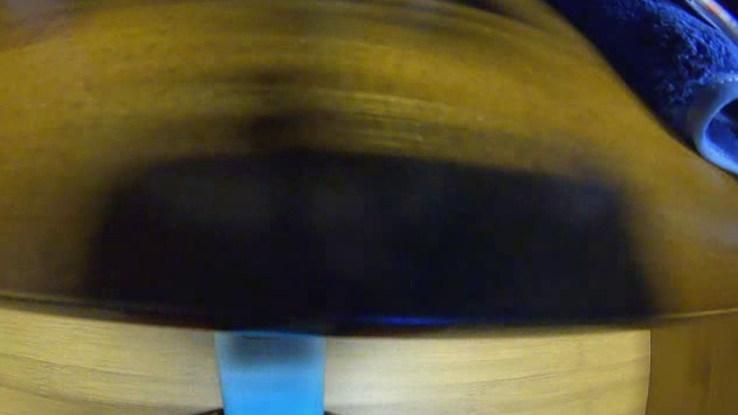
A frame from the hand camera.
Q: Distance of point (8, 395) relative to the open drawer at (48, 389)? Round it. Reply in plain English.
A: About 3 centimetres, straight-line.
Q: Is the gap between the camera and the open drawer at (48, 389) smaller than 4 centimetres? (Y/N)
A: N
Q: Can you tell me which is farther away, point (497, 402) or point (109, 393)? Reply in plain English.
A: Looks like point (497, 402).
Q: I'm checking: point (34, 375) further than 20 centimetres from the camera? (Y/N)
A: N
